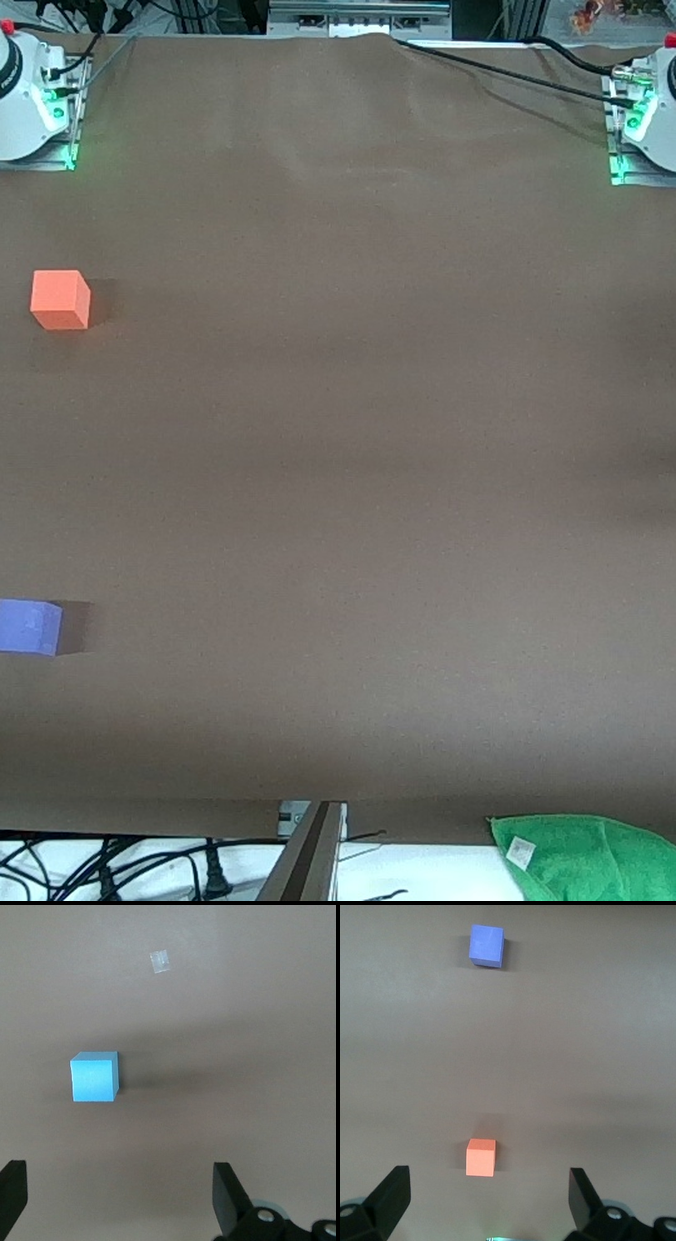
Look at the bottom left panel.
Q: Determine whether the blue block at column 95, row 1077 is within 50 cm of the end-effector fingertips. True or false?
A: True.
